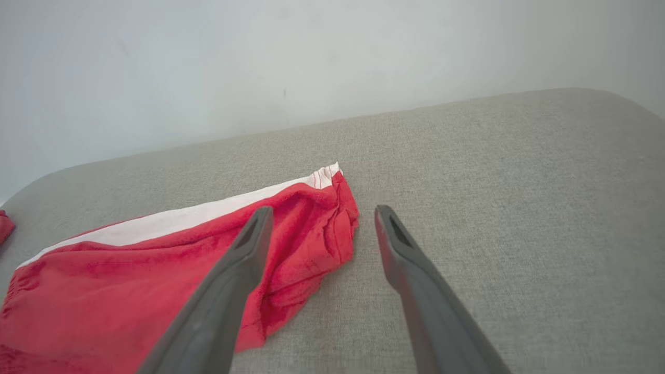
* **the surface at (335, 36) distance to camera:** 0.443 meters
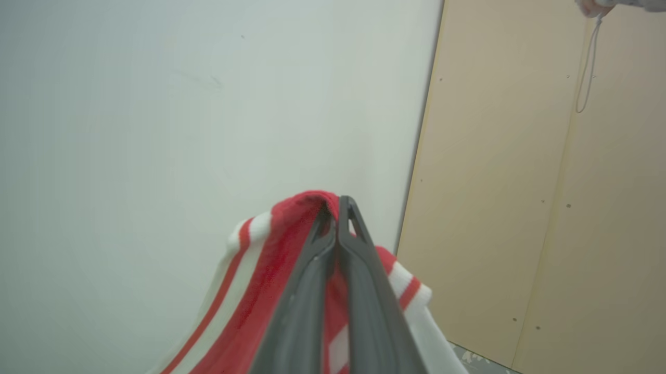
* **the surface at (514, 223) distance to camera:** 0.688 meters
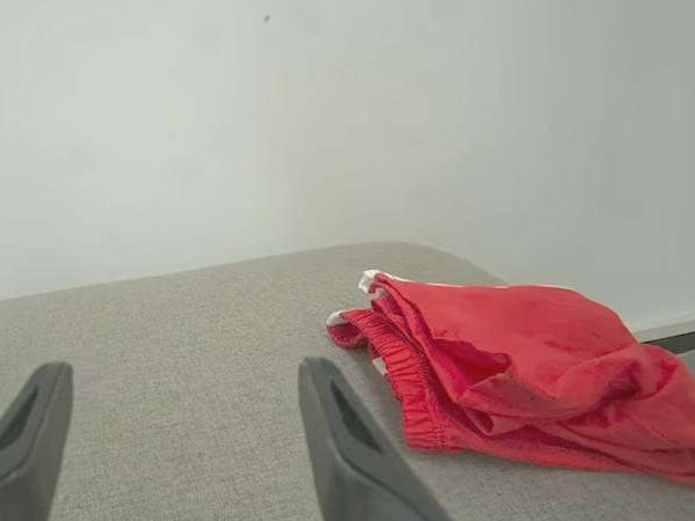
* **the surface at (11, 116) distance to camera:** 0.548 meters
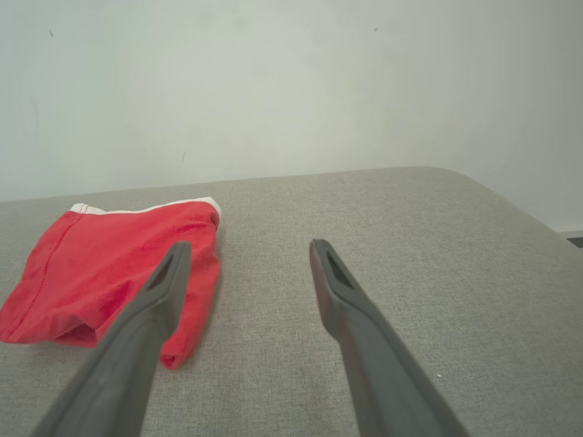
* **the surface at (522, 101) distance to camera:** 0.637 meters
